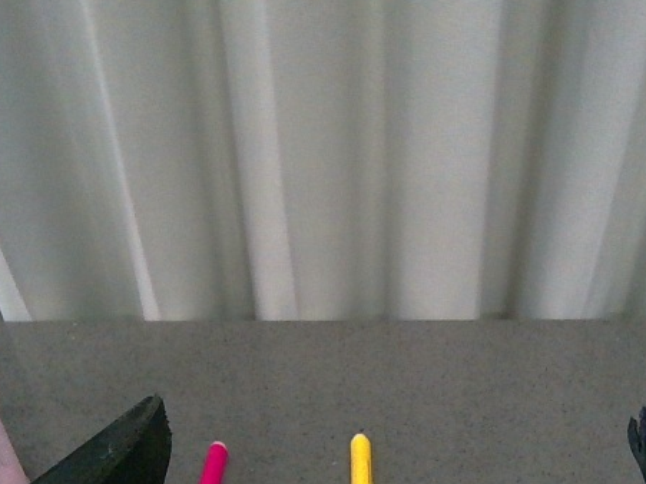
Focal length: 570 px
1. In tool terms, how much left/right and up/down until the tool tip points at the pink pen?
About 0.111 metres to the left and 0.270 metres down.
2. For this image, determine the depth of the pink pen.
Somewhere near 0.451 metres.
